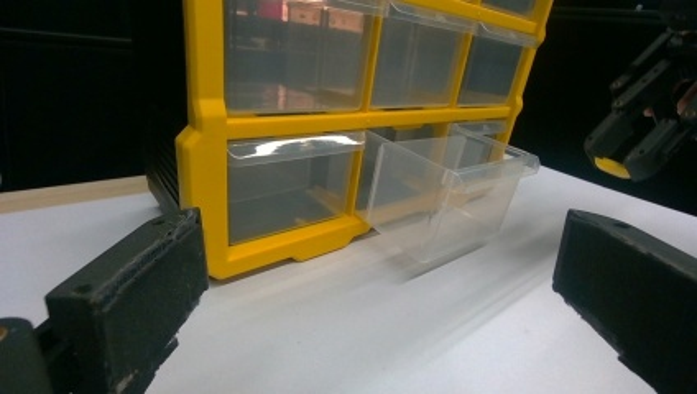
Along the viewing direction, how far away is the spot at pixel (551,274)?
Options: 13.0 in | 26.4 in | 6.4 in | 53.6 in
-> 13.0 in
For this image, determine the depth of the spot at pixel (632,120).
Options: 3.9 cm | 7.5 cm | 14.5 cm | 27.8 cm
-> 27.8 cm
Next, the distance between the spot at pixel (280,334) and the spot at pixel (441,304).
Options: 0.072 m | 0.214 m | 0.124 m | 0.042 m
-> 0.124 m
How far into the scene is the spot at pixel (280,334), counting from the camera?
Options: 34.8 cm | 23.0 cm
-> 23.0 cm
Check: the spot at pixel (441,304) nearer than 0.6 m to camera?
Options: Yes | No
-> Yes
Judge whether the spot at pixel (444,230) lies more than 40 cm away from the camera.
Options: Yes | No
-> No
